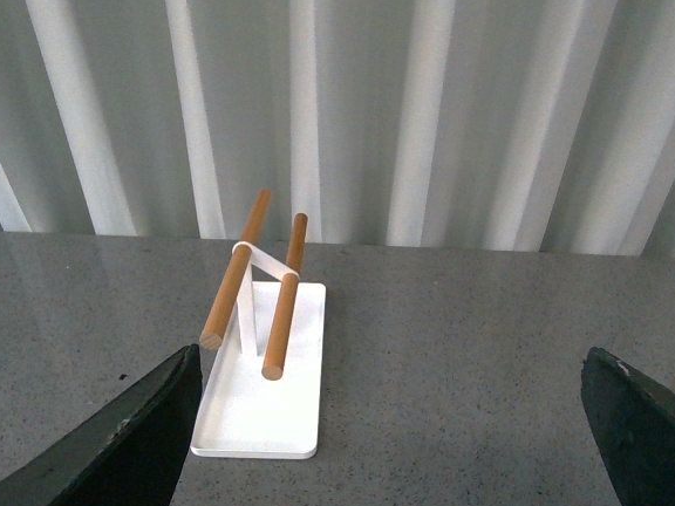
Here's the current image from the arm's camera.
* **the surface at <140, 255> range from camera:** 66 centimetres
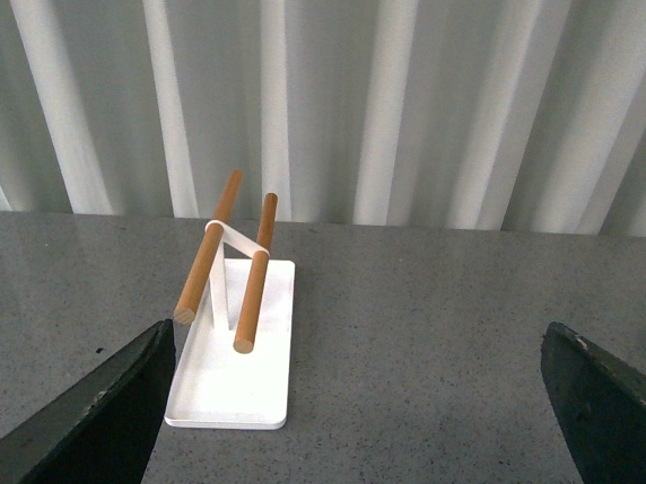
* **the surface at <619, 121> range from camera:** 62 centimetres
